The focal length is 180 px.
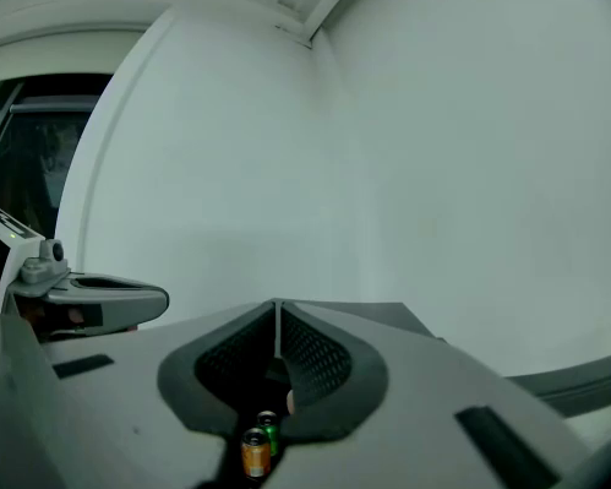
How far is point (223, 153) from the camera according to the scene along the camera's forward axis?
1.855 ft

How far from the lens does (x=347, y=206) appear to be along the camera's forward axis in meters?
0.765

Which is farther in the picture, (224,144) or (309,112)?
(309,112)

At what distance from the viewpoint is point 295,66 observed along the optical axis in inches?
31.20

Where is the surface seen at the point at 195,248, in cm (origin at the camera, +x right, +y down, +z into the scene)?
(-33.8, 2.0, 51.0)

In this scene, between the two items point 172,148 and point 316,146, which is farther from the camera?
point 316,146

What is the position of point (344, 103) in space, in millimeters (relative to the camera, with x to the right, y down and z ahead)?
(217, -688, 752)

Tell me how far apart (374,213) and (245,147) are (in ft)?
1.865

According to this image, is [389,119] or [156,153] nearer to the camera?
[156,153]

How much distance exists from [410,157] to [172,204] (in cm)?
83.1

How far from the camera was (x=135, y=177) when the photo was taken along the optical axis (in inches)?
15.97

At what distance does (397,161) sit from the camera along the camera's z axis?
0.620 m

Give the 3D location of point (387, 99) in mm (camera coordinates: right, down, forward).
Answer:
(367, -584, 604)

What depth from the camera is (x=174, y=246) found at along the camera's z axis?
47.5cm

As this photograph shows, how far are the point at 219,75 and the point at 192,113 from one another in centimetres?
27.2

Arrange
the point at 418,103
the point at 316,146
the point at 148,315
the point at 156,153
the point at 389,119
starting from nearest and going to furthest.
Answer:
the point at 148,315 < the point at 156,153 < the point at 418,103 < the point at 389,119 < the point at 316,146

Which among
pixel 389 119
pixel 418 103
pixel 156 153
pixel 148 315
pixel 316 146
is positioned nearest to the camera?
pixel 148 315

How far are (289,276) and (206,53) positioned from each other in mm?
1110

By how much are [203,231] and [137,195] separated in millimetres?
244

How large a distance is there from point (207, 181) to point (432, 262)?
78.7 centimetres

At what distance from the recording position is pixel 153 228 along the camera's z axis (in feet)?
1.449

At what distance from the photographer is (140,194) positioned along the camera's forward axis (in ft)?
1.369

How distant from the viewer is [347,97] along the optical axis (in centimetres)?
75.2
